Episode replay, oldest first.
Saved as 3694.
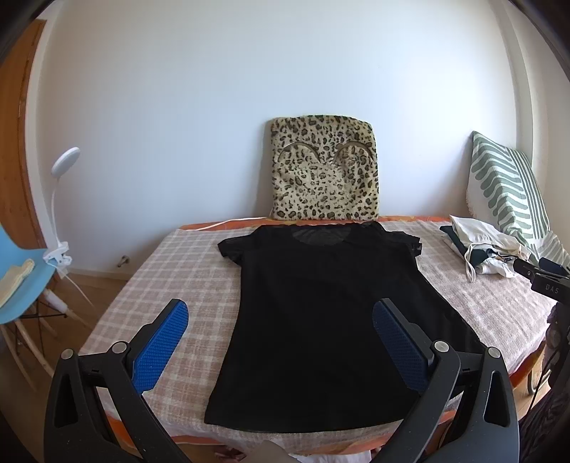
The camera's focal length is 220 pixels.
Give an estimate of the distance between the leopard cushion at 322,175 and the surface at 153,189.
The real-world distance between the leopard cushion at 322,175 and the surface at 153,189 is approximately 69.0 cm.

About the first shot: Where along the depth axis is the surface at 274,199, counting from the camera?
The distance between the lens and the surface at 274,199 is 72.1 cm.

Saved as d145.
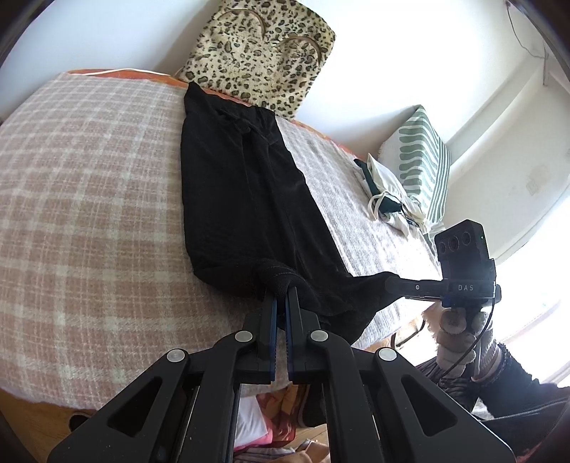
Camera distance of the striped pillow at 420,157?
The distance between the lens and the striped pillow at 420,157 is 76.5 cm.

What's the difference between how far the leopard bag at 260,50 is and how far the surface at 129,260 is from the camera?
How much farther the leopard bag at 260,50 is than the surface at 129,260 from the camera: 27.2 cm.

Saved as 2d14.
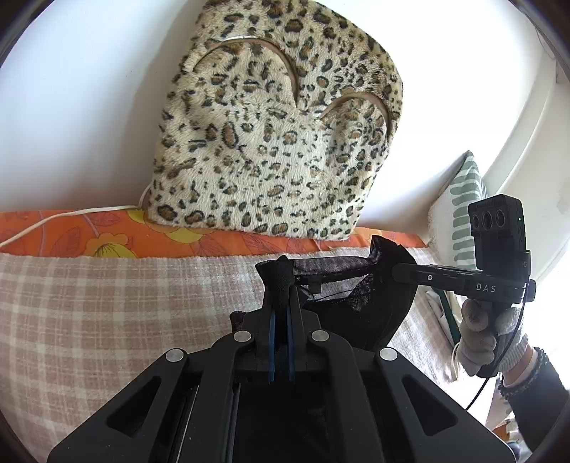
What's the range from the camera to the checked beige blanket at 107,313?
By my estimate, the checked beige blanket at 107,313 is 14.8 cm from the camera.

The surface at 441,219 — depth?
The surface at 441,219 appears at a camera distance of 65.9 cm.

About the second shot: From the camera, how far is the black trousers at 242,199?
The black trousers at 242,199 sit 26.1 cm from the camera.

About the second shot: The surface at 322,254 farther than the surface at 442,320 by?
Behind the surface at 442,320, at a greater camera distance, sits the surface at 322,254, by 9.6 cm.

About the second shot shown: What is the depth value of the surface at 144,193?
By my estimate, the surface at 144,193 is 19.8 cm from the camera.

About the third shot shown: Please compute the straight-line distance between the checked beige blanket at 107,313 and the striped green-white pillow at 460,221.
In the real scene, the checked beige blanket at 107,313 and the striped green-white pillow at 460,221 are separated by 96.7 cm, point to point.

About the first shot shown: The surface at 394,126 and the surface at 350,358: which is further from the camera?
Checking the surface at 394,126 against the surface at 350,358, the farther from the camera turns out to be the surface at 394,126.

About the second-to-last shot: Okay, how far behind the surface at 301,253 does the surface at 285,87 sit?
The surface at 285,87 sits deeper in the scene than the surface at 301,253, by 25.5 cm.

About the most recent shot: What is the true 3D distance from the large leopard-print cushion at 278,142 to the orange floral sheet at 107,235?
Taking depth into account, the large leopard-print cushion at 278,142 and the orange floral sheet at 107,235 are 24.9 cm apart.

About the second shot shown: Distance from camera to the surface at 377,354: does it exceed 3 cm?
Yes.

